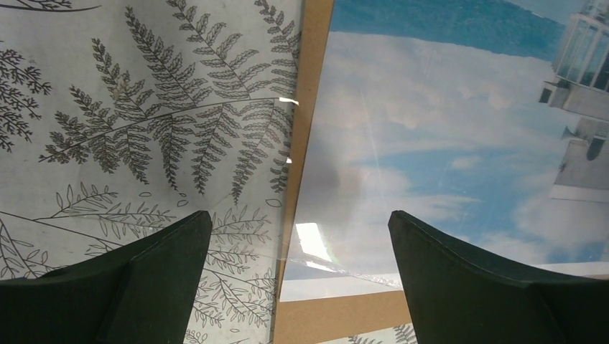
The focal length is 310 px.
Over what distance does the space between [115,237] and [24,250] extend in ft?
0.114

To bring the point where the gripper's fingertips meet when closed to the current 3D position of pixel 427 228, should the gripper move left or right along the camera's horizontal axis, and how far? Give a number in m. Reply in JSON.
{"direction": "right", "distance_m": 0.048}

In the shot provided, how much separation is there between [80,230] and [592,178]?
360mm

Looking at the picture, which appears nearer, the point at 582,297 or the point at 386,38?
the point at 582,297

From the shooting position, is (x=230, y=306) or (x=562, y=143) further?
(x=562, y=143)

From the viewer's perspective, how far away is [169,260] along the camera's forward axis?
0.102 m

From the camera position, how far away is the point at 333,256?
186 millimetres

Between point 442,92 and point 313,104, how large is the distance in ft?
0.260

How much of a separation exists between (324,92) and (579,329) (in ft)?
0.419

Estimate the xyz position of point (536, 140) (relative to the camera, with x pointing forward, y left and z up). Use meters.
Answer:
(0.216, -0.163, 0.025)

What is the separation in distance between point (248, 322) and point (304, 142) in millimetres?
114

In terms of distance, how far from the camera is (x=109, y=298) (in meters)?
0.071

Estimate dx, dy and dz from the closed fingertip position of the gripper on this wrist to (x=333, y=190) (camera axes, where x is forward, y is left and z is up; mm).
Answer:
(23, -17, 10)

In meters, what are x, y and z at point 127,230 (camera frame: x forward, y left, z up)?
(0.144, 0.084, -0.026)

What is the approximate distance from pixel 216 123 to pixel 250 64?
31 millimetres

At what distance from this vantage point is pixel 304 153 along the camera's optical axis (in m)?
0.160

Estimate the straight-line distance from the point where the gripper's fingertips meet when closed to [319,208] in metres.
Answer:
0.026

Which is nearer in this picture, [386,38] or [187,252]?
[187,252]

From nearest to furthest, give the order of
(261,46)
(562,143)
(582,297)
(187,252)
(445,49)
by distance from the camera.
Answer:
(582,297)
(187,252)
(261,46)
(445,49)
(562,143)

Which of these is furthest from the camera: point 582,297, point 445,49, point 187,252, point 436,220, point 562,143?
point 562,143

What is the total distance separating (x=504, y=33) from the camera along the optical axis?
7.03 inches

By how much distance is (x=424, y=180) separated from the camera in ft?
0.630

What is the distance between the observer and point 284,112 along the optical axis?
0.152 meters

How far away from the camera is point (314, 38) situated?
14.4cm

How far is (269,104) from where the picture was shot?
0.148 meters

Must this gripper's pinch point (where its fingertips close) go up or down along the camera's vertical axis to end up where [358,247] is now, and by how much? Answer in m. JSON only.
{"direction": "down", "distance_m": 0.026}

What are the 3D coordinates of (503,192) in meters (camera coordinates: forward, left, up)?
(0.221, -0.143, -0.012)
